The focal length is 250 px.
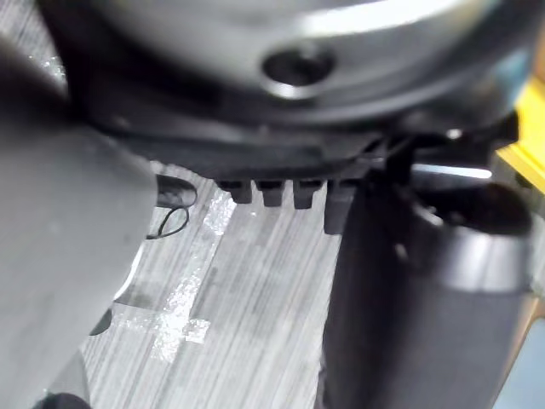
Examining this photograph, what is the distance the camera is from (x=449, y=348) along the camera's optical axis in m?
0.053

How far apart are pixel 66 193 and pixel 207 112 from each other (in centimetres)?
6.1

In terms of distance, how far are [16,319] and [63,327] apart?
3.1 cm

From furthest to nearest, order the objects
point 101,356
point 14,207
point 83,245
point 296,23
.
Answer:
point 101,356, point 83,245, point 14,207, point 296,23

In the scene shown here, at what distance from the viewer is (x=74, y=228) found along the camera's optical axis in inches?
3.32

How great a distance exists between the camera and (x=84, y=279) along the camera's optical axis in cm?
10.0

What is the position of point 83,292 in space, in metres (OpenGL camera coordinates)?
(-0.081, -0.030, -0.102)

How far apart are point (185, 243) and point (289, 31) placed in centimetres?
68.5

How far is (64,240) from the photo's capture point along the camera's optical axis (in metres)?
0.081

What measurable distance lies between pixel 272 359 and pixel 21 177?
1005mm

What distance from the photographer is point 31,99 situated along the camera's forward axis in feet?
0.200

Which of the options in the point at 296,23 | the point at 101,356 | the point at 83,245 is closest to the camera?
the point at 296,23

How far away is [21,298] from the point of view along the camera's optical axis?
0.071 meters

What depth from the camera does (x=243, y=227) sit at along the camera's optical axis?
719 mm

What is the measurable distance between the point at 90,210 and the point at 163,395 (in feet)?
3.008

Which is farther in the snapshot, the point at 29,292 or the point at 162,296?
the point at 162,296

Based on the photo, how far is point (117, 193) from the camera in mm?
103

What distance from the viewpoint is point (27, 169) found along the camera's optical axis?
2.42 inches

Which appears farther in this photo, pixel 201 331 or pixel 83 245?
pixel 201 331

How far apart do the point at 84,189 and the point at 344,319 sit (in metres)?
0.092

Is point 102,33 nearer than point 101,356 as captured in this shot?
Yes

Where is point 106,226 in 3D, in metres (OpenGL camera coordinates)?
(-0.072, -0.004, -0.102)

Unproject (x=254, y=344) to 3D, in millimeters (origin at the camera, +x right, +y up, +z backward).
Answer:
(-101, -429, -859)
